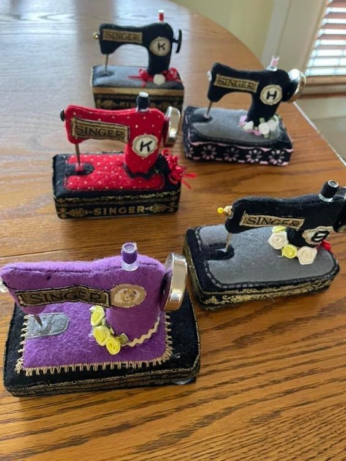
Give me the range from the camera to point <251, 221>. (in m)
0.446 metres
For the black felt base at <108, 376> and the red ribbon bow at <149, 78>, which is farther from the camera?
The red ribbon bow
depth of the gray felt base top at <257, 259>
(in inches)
18.6 inches
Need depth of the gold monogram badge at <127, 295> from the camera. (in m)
0.394 metres
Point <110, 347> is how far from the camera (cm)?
41.4 centimetres
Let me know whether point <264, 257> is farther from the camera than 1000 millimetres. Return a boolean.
False
